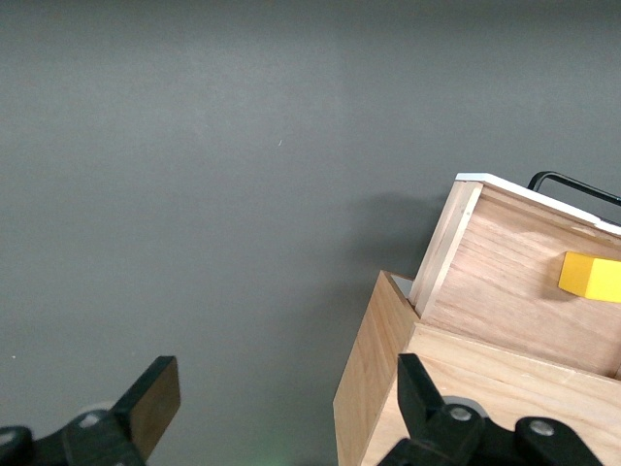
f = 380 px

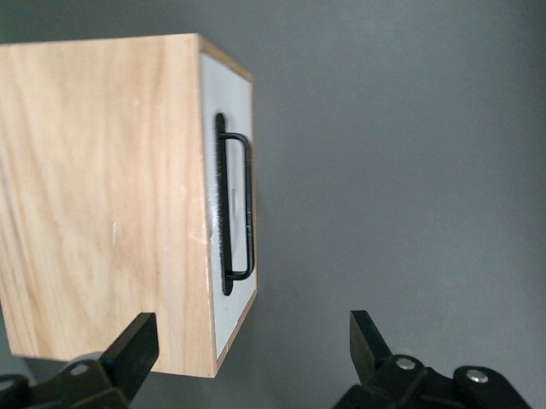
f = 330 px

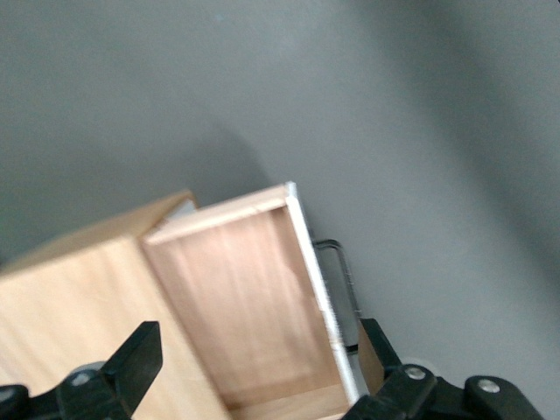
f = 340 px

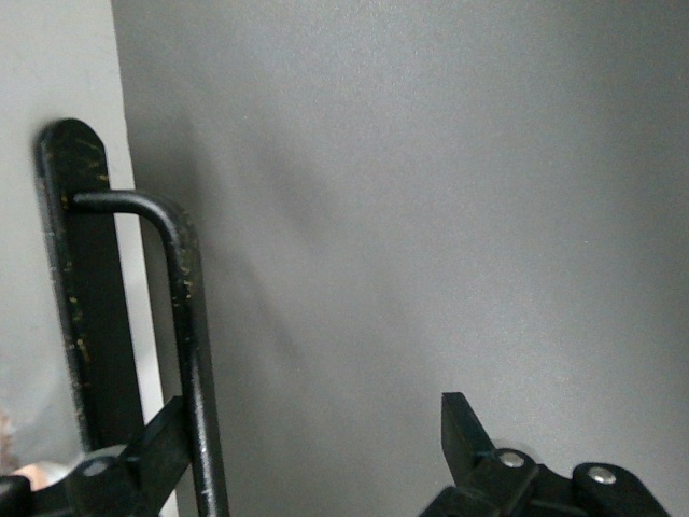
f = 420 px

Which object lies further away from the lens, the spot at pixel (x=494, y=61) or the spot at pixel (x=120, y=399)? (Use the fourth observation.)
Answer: the spot at pixel (x=494, y=61)
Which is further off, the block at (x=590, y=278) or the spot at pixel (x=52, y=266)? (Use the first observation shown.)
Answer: the spot at pixel (x=52, y=266)
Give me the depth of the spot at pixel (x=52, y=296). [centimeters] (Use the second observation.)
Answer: 37.1 cm
